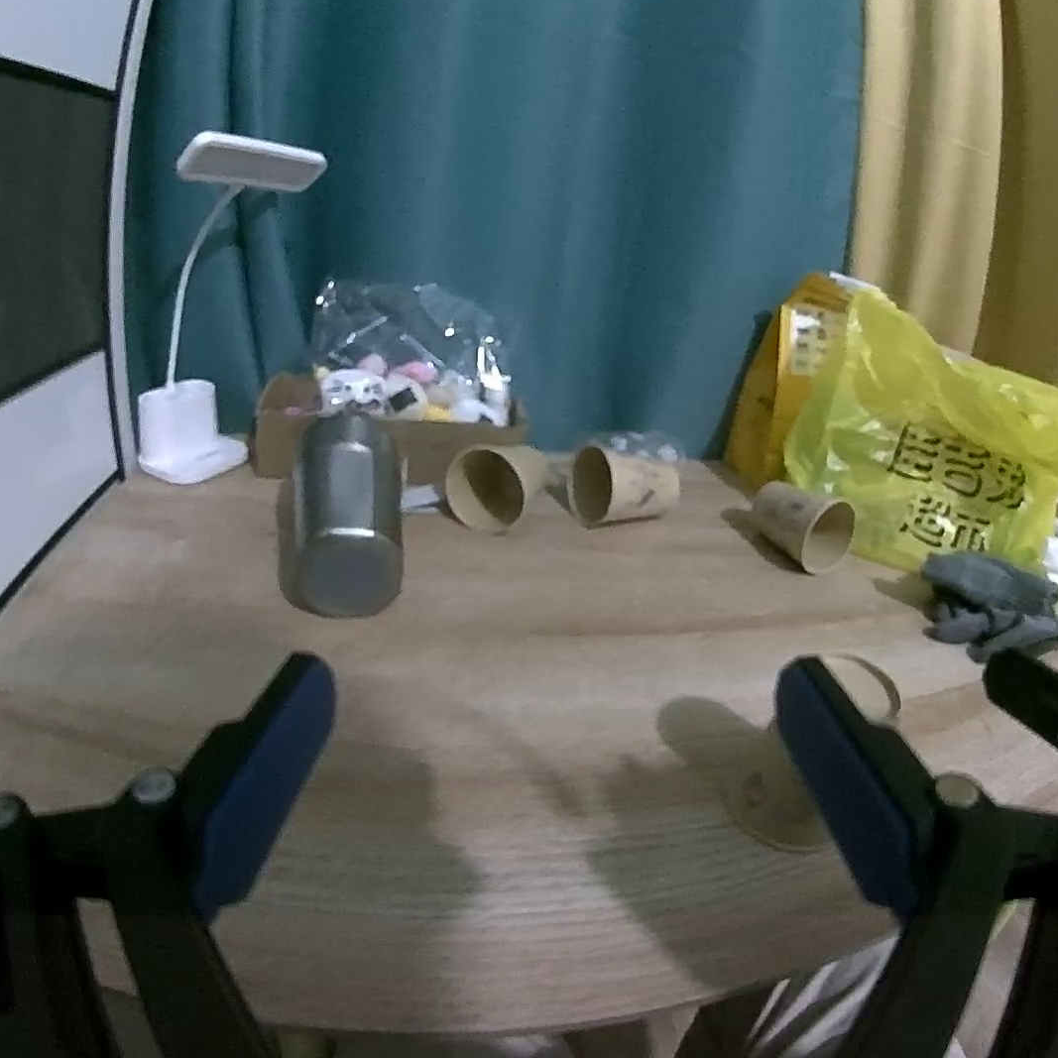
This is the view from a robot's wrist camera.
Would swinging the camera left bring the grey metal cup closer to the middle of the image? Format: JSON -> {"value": "yes"}
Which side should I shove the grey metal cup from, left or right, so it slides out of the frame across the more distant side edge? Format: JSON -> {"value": "left"}
